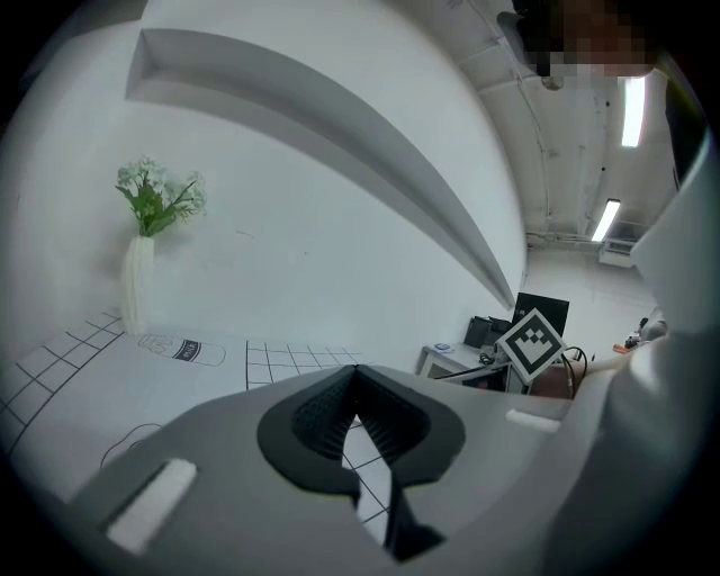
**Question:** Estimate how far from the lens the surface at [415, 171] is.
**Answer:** 547mm, roughly.

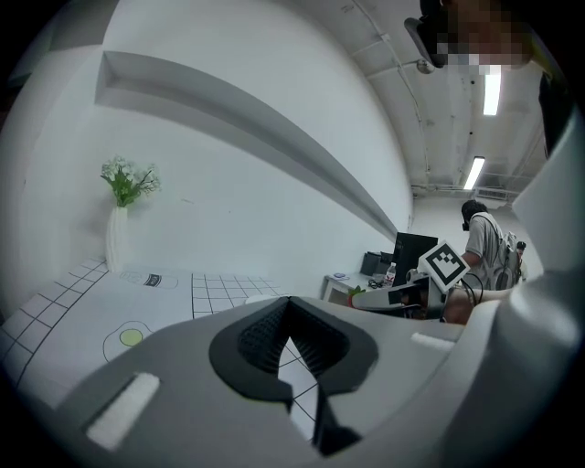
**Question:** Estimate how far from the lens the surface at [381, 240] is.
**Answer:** 1792mm, roughly.

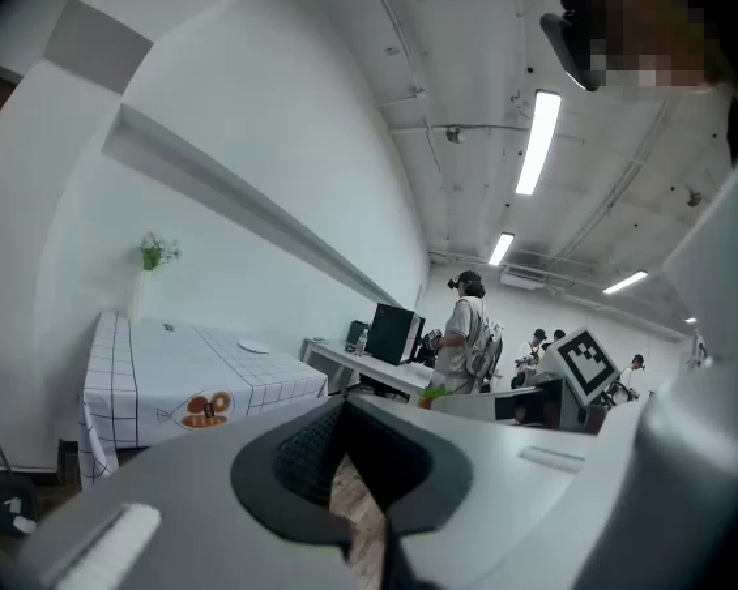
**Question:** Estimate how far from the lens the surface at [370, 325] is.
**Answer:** 2110mm, roughly.

